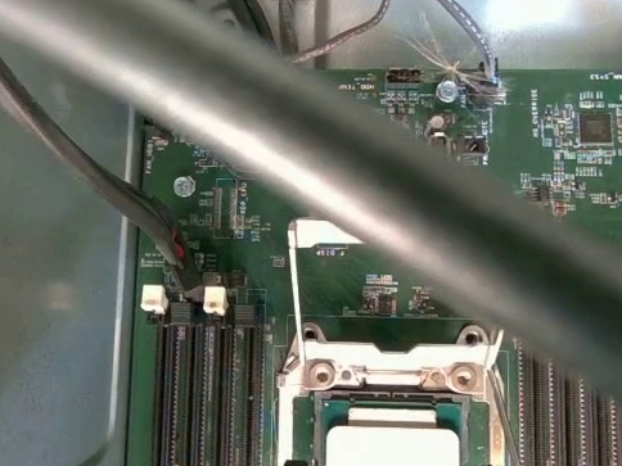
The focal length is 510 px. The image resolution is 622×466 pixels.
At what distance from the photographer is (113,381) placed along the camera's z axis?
171 millimetres

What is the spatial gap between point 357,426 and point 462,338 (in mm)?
45

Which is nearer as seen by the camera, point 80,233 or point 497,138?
point 80,233

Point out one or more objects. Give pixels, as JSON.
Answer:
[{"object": "thick blurred cable", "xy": [294, 138]}]

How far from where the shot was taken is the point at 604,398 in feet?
0.534

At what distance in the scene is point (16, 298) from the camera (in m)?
0.121

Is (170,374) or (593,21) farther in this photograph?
(593,21)

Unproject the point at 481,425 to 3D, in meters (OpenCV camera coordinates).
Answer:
(0.057, 0.064, 0.167)

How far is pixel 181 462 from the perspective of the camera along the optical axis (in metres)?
0.171

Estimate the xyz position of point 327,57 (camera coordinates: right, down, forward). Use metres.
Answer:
(0.006, -0.070, 0.201)

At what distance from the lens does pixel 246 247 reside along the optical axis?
180mm

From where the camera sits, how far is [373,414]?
0.164m

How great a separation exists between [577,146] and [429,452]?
11.6cm

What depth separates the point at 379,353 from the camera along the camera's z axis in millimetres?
165

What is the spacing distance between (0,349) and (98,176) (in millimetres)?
46

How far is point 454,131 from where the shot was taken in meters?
0.179

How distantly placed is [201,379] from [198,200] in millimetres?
62

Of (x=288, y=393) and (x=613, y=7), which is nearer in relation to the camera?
(x=288, y=393)
